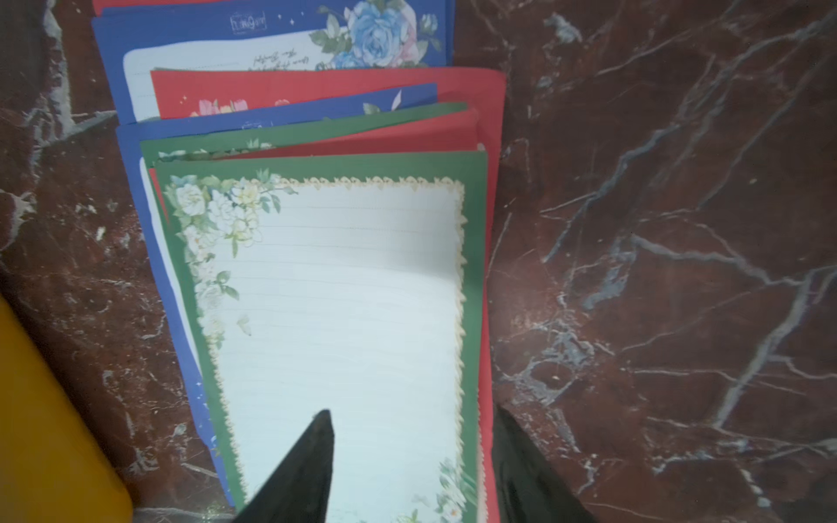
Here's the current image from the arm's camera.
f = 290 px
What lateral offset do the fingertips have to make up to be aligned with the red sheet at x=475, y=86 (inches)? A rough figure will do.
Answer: Right 1in.
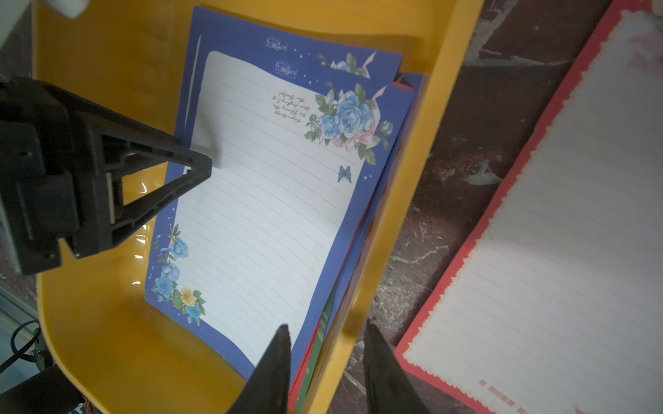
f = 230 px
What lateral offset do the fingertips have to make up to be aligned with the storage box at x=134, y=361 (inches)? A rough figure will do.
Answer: Left 7in.
